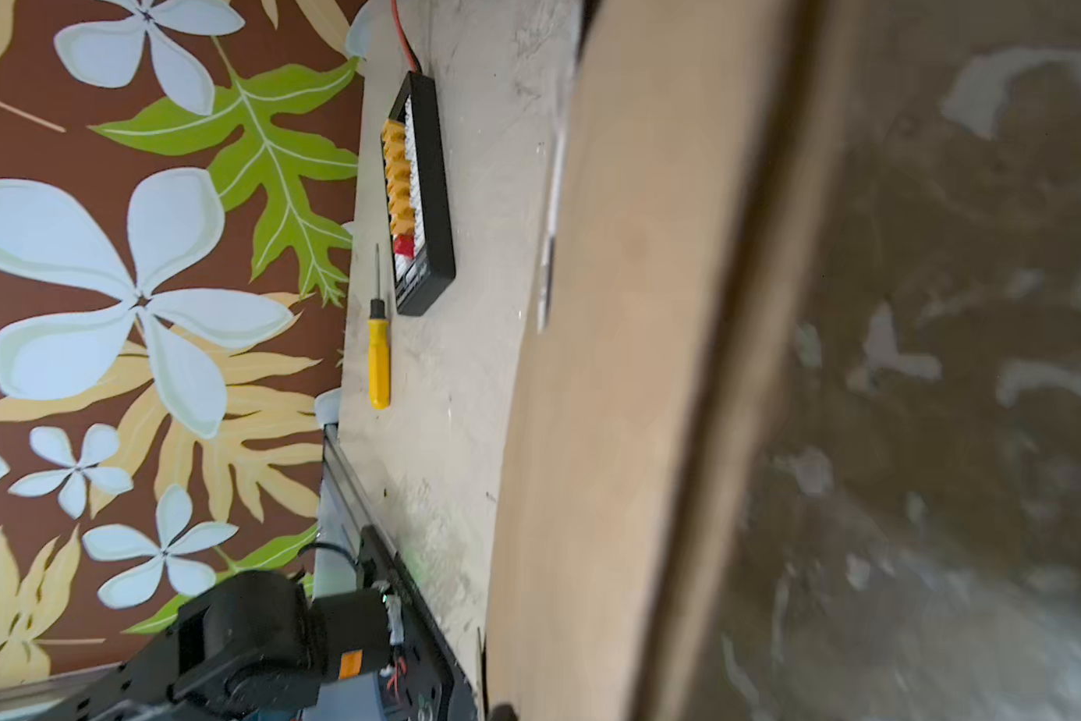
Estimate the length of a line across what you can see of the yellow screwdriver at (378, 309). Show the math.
Physical size ~ 14.0 cm
Endpoints: (378, 244), (380, 409)
Size in the image = sqrt((380 - 378)**2 + (409 - 244)**2) = 165 px
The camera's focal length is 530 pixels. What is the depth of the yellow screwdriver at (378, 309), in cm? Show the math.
Depth = focal length * physical size / size in the image = 530 * 14.0 / 165 = 45.0 cm
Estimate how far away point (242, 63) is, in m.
0.50
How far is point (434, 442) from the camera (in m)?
0.38
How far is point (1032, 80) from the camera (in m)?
0.11
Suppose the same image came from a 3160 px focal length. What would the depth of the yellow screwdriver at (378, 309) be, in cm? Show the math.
Depth = focal length * physical size / size in the image = 3160 * 14.0 / 165 = 268.1 cm
